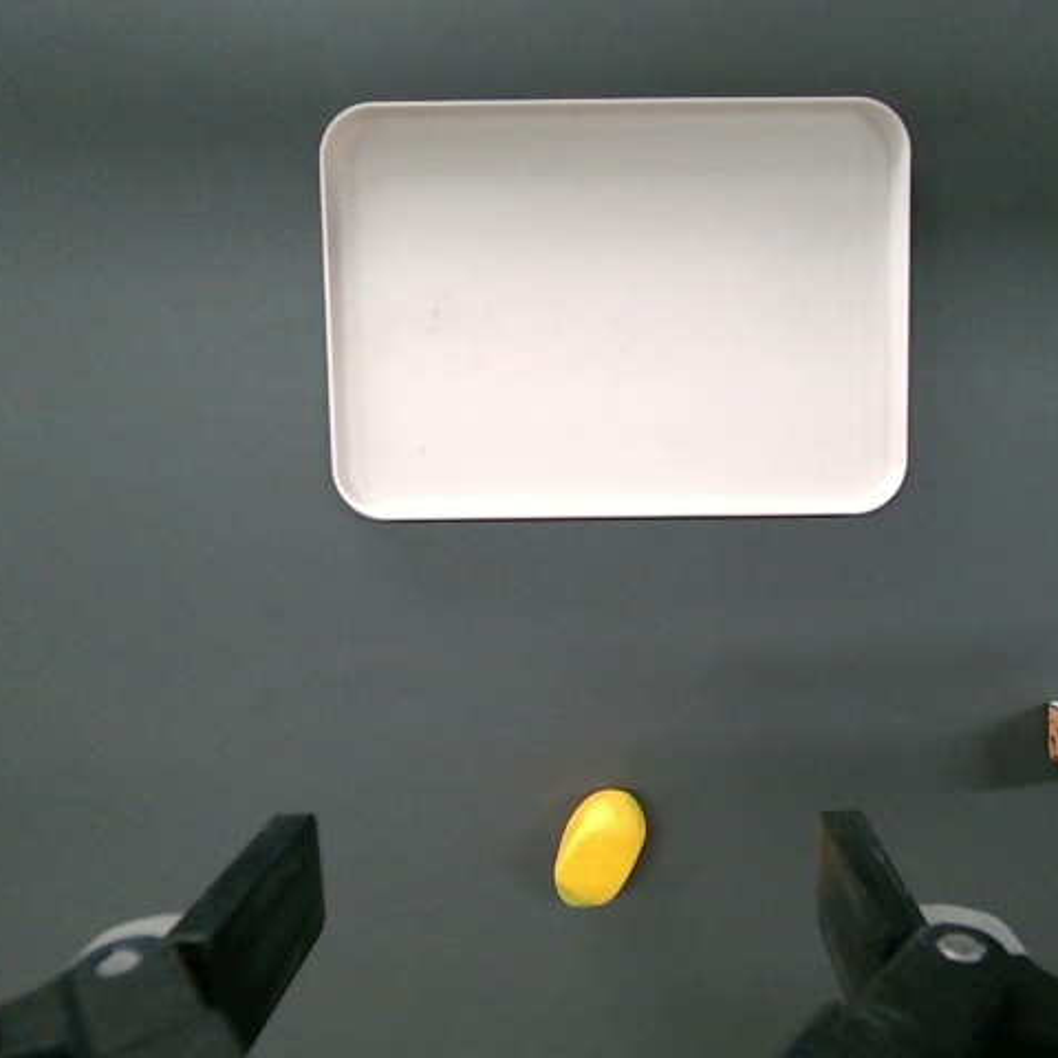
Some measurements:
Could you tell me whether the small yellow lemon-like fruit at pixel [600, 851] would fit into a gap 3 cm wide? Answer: nope
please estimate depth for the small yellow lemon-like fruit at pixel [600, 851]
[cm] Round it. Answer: approx. 53 cm
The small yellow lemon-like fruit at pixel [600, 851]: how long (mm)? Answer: approx. 77 mm
